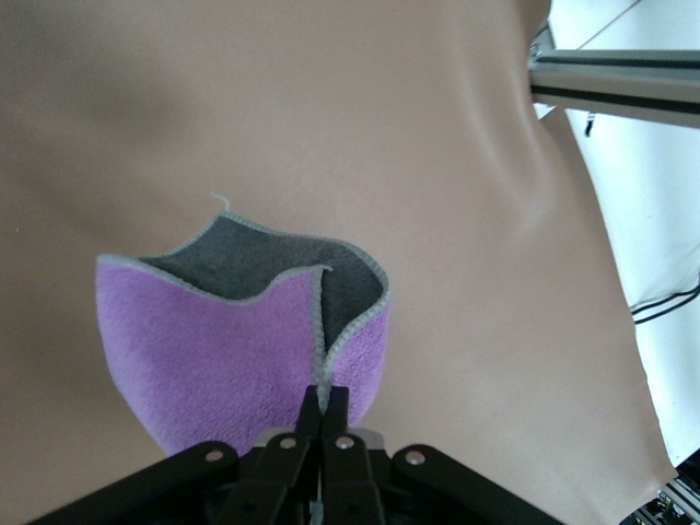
Depth-wise, which is further back, pixel column 47, row 302 or the towel near column 219, row 361?
=> pixel column 47, row 302
Depth-wise, which is further back, pixel column 681, row 462 or pixel column 676, row 205?
=> pixel column 681, row 462
Depth-wise, which is further back, pixel column 506, row 469 or pixel column 521, row 222?
=> pixel column 506, row 469
Depth-wise, which is further back, pixel column 508, row 289 or pixel column 662, row 380?
=> pixel column 662, row 380
What's the distance between pixel column 506, row 469 and the towel near column 219, row 361, in centimeters?
=> 74.5
